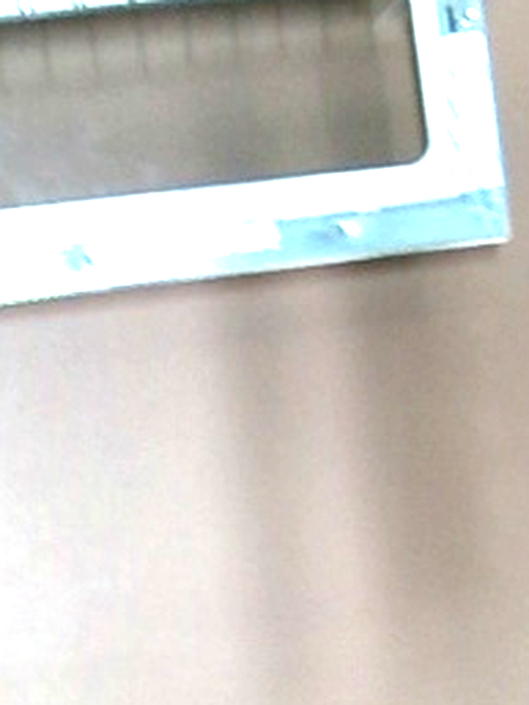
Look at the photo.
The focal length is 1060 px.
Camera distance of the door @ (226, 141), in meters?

0.553 meters

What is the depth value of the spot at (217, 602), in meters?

0.518 meters

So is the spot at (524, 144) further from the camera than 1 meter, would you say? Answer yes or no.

No

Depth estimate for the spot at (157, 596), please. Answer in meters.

0.513 meters

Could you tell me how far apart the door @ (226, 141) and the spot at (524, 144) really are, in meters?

0.159 meters

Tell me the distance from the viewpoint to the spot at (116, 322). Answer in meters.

0.530 meters

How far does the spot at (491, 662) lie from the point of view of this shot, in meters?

0.539 meters

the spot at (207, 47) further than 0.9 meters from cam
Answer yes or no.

No

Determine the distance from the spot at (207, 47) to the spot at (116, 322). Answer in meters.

0.148 meters

